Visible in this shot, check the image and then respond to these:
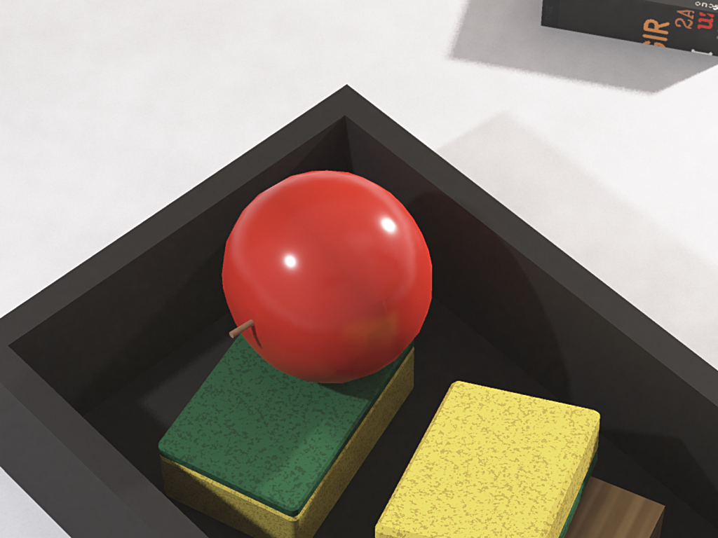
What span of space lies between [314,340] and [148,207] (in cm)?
18.8

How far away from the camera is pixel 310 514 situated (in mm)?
852

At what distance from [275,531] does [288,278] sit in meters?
0.106

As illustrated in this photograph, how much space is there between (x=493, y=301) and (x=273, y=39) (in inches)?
8.31

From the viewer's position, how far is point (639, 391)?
855mm

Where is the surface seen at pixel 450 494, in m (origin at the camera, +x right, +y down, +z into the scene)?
(0.033, 0.081, 0.788)

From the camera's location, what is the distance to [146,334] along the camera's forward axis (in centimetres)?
90.4

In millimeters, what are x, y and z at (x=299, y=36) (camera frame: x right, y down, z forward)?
(-28, -111, 1049)

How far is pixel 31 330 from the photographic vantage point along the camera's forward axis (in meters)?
0.846

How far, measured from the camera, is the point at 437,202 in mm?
895

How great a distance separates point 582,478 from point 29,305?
222 mm

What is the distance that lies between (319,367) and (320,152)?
122 mm

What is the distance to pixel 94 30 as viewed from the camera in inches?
41.48

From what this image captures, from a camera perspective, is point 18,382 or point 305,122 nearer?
point 18,382

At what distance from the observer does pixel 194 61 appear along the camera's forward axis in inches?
40.93

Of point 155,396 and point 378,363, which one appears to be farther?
point 155,396

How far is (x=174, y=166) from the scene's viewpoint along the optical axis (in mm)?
998

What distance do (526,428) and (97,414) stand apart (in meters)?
0.193

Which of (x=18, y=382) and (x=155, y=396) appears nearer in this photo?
(x=18, y=382)

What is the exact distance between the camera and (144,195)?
3.238 ft

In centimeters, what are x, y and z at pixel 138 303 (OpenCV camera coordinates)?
(-8.9, 1.4, 88.7)
